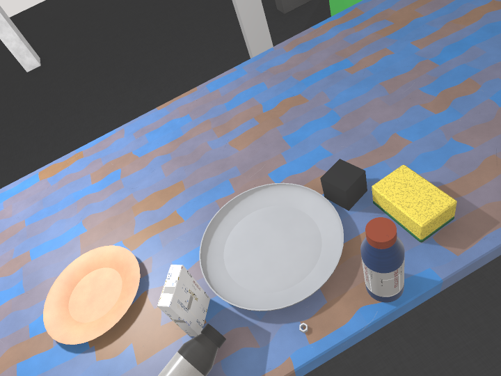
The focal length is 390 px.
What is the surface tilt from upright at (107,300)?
Approx. 90 degrees.

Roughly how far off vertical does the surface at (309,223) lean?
Approx. 90 degrees.

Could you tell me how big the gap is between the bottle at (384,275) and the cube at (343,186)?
Approx. 10.0 cm.

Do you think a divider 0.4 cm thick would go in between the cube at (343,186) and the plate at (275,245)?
Yes.

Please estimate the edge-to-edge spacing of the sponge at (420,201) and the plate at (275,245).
Approx. 5.5 cm.

